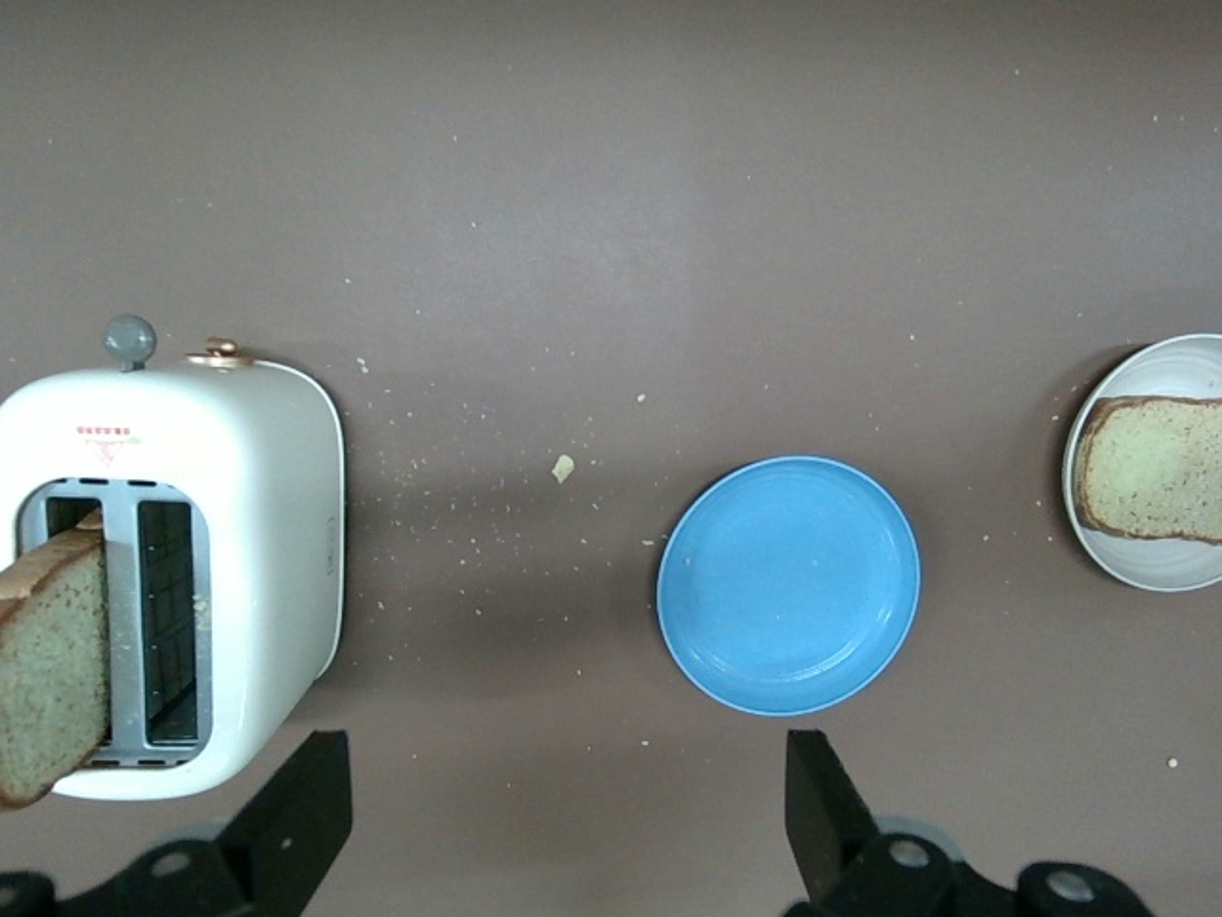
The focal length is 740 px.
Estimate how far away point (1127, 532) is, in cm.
56.3
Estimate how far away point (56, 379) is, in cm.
34.9
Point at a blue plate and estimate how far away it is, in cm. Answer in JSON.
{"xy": [791, 583], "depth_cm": 56.0}
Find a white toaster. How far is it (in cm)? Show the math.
Position in the image: (258, 497)
Opposite edges: (172, 367), (172, 797)
Apparent size = 797 - 367 = 430 px
Actual size: about 22.2 cm
Distance = focal length * actual size / apparent size = 740 * 22.2 / 430 = 38.2 cm
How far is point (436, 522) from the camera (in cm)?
53.3
